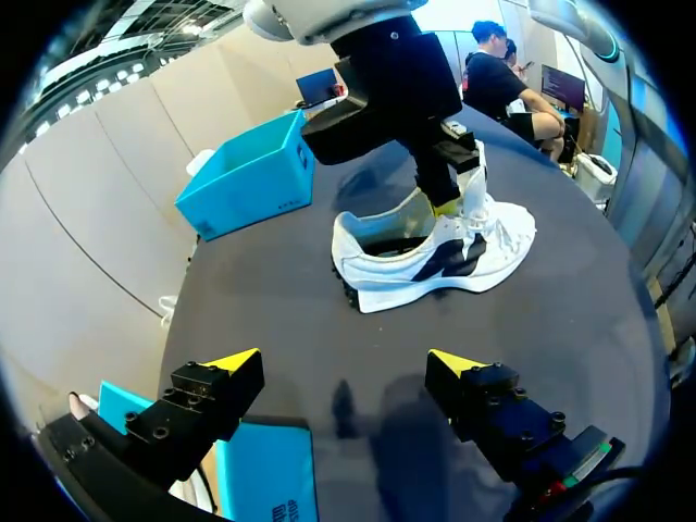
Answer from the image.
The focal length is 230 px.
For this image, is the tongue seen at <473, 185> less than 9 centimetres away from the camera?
no
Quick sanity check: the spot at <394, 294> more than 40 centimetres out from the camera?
no
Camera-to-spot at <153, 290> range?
121.6 centimetres
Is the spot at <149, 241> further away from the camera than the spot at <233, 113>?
no
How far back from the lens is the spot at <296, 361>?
27.5 centimetres
